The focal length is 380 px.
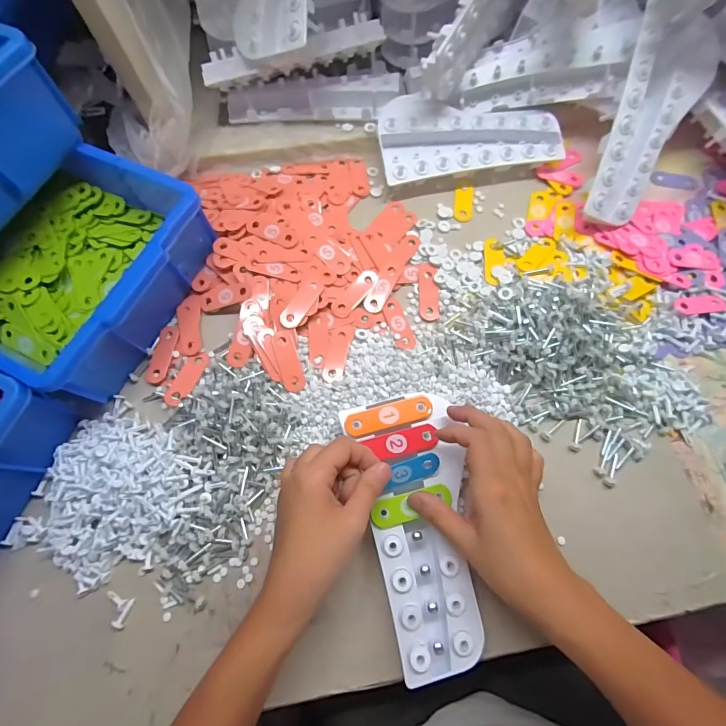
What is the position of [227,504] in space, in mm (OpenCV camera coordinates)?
(-131, 137, 371)

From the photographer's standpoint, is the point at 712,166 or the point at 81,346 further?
the point at 712,166

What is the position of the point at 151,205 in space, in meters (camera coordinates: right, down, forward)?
(-0.259, -0.193, 0.469)

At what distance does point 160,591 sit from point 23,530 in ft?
0.504

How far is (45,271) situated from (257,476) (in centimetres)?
33.1

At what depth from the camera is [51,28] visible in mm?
596

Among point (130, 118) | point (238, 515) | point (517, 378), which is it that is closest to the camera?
point (238, 515)

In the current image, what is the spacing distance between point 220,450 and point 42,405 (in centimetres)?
16.8

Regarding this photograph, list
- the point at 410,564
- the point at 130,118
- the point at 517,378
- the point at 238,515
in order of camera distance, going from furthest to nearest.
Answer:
the point at 130,118, the point at 517,378, the point at 238,515, the point at 410,564

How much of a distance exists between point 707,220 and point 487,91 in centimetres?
31.9

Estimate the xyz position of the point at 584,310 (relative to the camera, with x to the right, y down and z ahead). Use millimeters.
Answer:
(234, -55, 405)

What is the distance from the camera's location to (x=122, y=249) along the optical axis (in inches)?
18.21

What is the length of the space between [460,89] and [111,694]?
73.1 cm

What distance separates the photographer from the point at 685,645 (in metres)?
0.622

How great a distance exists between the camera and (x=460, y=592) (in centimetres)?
31.6

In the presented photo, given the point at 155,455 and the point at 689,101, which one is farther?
the point at 689,101

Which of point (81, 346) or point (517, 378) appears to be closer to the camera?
point (81, 346)

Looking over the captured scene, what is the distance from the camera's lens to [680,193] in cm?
49.7

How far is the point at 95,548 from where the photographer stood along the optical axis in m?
0.364

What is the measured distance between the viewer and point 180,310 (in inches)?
17.99

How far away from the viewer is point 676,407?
0.387 m

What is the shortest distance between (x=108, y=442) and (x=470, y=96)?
58.9 cm

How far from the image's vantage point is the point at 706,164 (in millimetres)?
511
